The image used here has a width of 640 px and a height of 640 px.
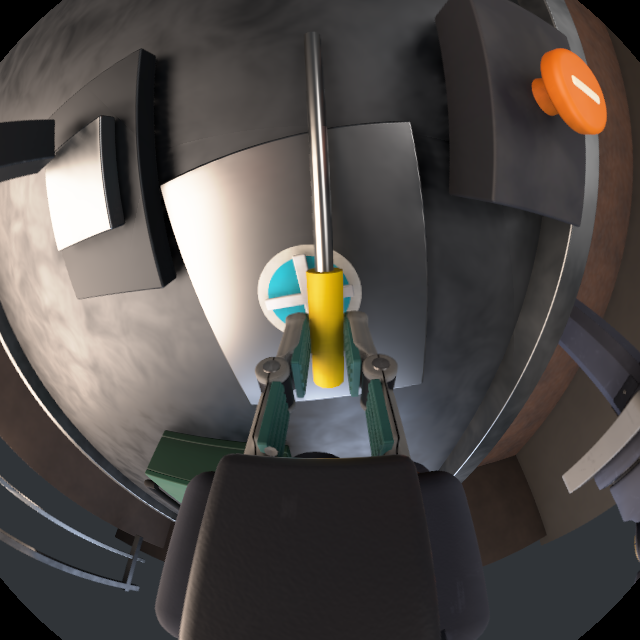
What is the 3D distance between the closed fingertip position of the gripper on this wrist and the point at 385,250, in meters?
0.066

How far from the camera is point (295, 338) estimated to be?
119 mm

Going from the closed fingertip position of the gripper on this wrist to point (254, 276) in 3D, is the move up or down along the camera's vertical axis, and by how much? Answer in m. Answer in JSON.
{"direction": "up", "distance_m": 0.041}

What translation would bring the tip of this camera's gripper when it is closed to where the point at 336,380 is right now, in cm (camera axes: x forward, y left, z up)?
(1.2, -0.6, -2.3)

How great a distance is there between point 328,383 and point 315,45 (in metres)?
0.203

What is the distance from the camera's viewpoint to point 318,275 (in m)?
0.123

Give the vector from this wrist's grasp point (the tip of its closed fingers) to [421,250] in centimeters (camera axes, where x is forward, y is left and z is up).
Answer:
(0.6, -5.9, 5.7)

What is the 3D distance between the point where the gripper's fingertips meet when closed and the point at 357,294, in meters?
0.042

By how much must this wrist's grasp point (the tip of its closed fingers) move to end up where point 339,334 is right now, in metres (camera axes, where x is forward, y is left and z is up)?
(0.002, -0.007, 0.005)

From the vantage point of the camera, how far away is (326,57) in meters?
0.087

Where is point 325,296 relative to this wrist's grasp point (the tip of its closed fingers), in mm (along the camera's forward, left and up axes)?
(-9, 1, 25)

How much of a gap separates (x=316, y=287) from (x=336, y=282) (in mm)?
11

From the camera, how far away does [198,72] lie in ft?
0.285

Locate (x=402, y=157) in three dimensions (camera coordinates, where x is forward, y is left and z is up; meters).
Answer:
(0.114, -0.047, 0.092)

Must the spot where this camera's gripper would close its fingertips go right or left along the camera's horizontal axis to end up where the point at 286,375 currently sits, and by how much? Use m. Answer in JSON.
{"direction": "left", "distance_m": 0.018}

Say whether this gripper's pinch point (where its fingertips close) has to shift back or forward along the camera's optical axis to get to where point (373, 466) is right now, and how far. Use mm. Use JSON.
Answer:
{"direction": "back", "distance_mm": 105}

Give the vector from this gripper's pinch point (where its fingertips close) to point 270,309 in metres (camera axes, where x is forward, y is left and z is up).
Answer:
(0.026, 0.037, 0.020)

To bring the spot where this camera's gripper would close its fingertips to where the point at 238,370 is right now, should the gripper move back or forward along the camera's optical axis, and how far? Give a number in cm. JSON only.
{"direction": "forward", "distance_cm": 6.0}

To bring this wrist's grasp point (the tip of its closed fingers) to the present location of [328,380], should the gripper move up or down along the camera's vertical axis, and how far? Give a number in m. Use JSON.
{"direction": "down", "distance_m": 0.023}

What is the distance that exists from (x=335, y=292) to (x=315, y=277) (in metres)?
0.013
